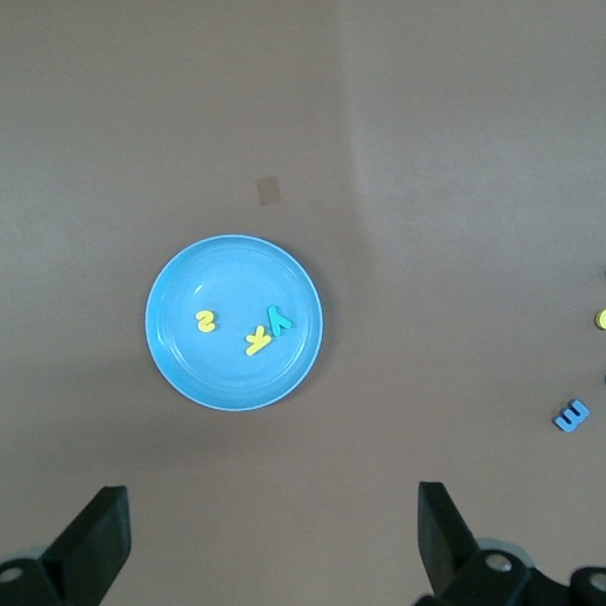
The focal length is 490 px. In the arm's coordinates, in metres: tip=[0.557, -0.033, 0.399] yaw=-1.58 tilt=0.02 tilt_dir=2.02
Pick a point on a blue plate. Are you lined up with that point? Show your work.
Blue plate: pixel (229, 277)
Going straight down, the gripper lands at: (304, 329)
Error right in the image ≈ -0.085 m
Error up in the image ≈ 0.061 m
Image right, in the arm's axes = (cos(yaw), sin(yaw)) = (cos(-1.58), sin(-1.58)) = (-0.009, -1.000)
Image up, in the arm's axes = (-sin(yaw), cos(yaw)) = (1.000, -0.009)
Move = error right × image right + error up × image up = -0.085 × (-0.009, -1.000) + 0.061 × (1.000, -0.009) = (0.062, 0.084) m
New position = tip + move = (0.557, -0.033) + (0.062, 0.084) = (0.619, 0.051) m
Distance to move = √(0.062² + 0.084²) = 0.104 m
Lined up (within 0.02 m)? 0.104 ≥ 0.02, so no
